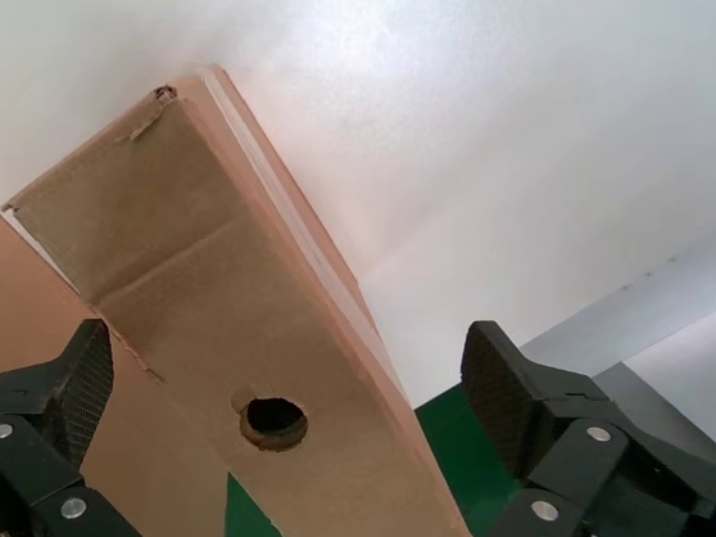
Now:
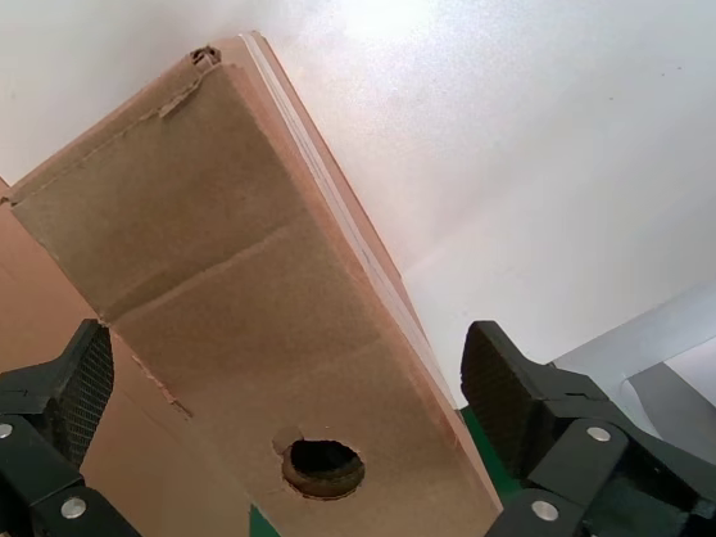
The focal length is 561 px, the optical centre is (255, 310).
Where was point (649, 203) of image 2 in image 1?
[576, 210]
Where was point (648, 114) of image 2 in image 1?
[568, 132]
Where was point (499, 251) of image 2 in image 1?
[446, 256]
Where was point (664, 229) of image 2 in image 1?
[590, 233]
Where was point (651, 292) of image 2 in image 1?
[584, 290]
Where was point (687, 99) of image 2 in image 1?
[600, 119]
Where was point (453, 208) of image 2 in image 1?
[402, 218]
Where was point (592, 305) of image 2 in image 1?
[532, 303]
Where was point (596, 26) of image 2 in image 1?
[516, 56]
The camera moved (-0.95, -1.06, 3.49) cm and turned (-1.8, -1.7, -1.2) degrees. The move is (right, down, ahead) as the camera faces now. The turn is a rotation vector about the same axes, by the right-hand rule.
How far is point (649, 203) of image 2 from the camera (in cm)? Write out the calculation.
Same point in image 1: (576, 210)
Lens distortion: small
Corrected for the turn = (576, 210) rotated by (1.8, 1.7, 1.2) degrees = (603, 197)
Parallax in x = 603 − 649 = -46 px
Pixels from centre = 603 − 255 = 348 px
Depth = (focal length × move right − pixels from centre × move ahead) / parallax = (561 × (-0.95) − 348 × 3.49) / (-46) = (-532.95 − 1214.52) / (-46) = -1747.47 / (-46) = 38.0 cm
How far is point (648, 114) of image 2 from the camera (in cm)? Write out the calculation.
Same point in image 1: (568, 132)
Lens distortion: small
Corrected for the turn = (568, 132) rotated by (1.8, 1.7, 1.2) degrees = (598, 116)
Parallax in x = 598 − 648 = -50 px
Pixels from centre = 598 − 255 = 343 px
Depth = (focal length × move right − pixels from centre × move ahead) / parallax = (561 × (-0.95) − 343 × 3.49) / (-50) = (-532.95 − 1197.07) / (-50) = -1730.02 / (-50) = 34.6 cm
